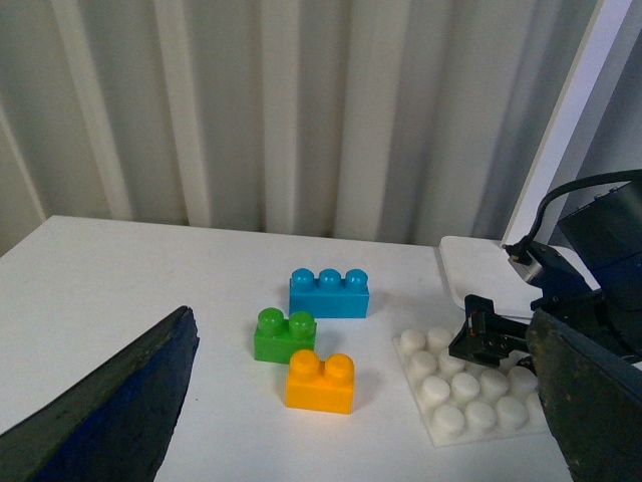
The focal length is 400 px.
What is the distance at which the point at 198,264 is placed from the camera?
58.1 centimetres

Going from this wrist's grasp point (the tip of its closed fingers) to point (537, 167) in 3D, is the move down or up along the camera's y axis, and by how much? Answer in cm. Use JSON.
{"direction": "up", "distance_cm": 12.6}

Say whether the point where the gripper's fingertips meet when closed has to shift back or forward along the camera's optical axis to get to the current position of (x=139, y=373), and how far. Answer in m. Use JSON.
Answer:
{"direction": "back", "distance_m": 0.028}

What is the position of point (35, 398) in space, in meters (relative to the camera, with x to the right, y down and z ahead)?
(-0.276, 0.147, 0.385)

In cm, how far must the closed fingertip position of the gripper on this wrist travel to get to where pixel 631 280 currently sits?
24.0

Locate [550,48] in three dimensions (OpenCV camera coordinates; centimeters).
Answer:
(32.1, -27.5, 55.2)

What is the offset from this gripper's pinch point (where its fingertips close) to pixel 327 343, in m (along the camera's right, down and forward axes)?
(0.000, 0.091, 0.363)

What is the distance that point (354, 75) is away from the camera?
1.862ft

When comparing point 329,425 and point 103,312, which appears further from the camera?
point 103,312

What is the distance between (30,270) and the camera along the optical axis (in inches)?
21.63

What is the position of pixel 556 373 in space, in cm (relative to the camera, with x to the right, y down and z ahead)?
(5.1, 2.7, 8.6)

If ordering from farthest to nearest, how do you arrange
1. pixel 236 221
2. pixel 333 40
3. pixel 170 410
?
1. pixel 236 221
2. pixel 333 40
3. pixel 170 410

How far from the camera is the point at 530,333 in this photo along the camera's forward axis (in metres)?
0.097

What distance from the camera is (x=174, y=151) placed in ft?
2.193

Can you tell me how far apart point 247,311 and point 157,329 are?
16.68 inches

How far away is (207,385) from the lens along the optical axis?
0.406 metres

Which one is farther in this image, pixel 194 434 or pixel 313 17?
pixel 313 17

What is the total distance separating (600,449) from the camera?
7.6 cm

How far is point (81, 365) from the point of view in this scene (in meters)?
0.421

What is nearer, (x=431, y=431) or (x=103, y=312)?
(x=431, y=431)

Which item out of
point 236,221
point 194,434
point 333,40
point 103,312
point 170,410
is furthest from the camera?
point 236,221

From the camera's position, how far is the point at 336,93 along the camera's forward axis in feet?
1.984

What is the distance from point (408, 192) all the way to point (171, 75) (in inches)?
16.35

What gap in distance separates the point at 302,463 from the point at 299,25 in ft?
1.695

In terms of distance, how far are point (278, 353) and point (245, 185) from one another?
363 millimetres

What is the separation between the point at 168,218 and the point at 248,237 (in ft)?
0.654

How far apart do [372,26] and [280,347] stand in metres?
0.426
